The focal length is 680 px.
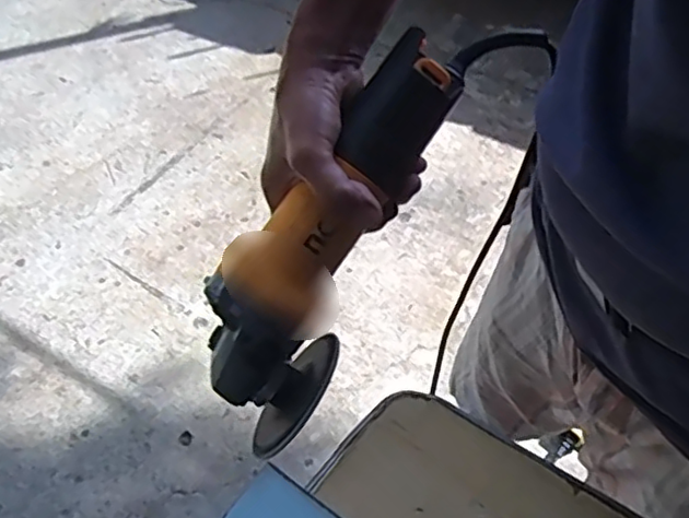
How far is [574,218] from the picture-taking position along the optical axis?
32.7 cm

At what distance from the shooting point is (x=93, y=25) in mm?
2119

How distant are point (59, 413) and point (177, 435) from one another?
9.05 inches

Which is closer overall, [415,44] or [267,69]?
[415,44]

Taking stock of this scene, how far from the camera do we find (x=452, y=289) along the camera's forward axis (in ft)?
4.80

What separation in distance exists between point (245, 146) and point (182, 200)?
23.5cm

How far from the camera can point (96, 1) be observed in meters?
2.19

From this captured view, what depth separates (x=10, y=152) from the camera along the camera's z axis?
1.74 m

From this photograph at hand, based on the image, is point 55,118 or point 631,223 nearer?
point 631,223

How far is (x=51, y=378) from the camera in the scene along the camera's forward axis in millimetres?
1317

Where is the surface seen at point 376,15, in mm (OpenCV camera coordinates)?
(21, -157, 439)

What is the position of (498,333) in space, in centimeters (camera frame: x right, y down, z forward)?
(13.4, 6.5, 59.2)

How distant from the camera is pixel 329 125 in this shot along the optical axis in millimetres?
426

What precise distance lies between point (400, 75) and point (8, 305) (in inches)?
49.44

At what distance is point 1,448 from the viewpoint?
1235mm

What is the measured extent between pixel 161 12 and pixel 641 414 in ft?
6.83

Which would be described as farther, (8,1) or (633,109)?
(8,1)

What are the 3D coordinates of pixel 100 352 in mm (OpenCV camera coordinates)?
(-489, 187, 1361)

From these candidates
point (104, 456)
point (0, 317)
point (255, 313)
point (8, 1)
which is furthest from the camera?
point (8, 1)

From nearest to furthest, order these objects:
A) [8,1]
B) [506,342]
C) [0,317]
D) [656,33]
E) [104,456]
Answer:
[656,33] → [506,342] → [104,456] → [0,317] → [8,1]

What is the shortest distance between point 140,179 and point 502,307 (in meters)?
1.29

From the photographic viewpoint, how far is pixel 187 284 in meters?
1.47

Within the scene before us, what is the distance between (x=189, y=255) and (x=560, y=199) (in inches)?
49.72
